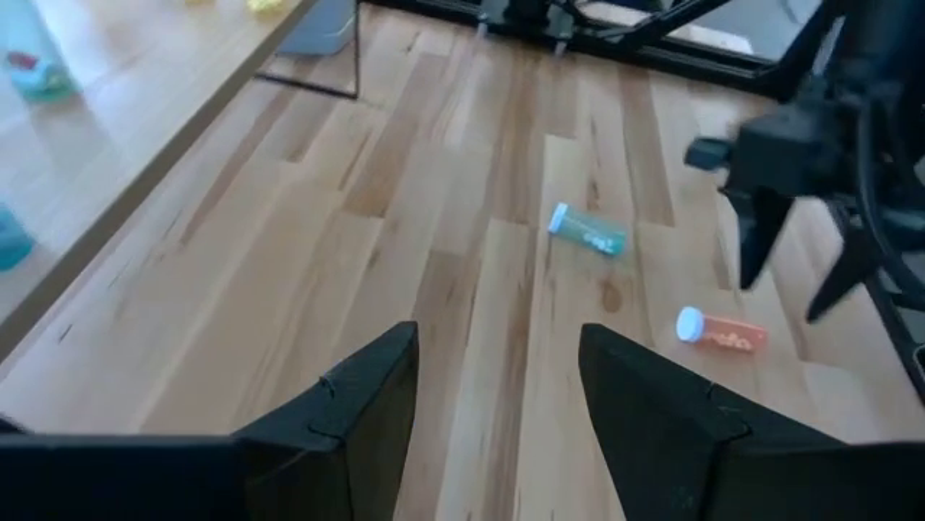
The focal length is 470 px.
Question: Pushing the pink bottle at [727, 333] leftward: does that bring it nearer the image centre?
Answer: yes

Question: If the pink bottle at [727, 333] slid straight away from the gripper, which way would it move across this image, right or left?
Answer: right

